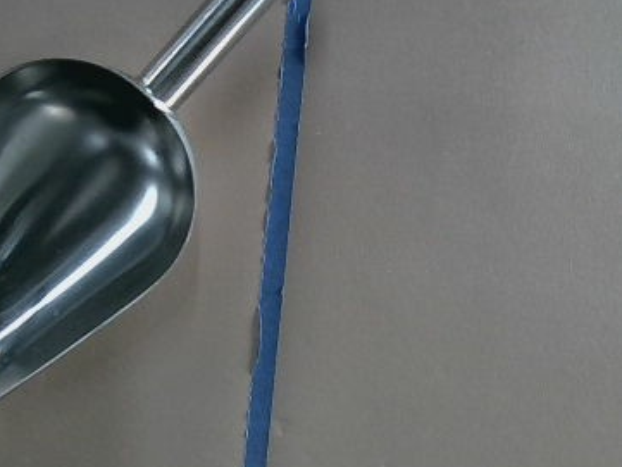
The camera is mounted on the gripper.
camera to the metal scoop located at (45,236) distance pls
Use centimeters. 30.7
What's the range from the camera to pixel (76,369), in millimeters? 338
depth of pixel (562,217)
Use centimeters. 35.0
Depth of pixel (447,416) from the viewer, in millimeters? 352
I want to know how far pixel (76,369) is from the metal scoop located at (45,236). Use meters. 0.066
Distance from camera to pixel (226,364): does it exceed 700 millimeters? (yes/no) no
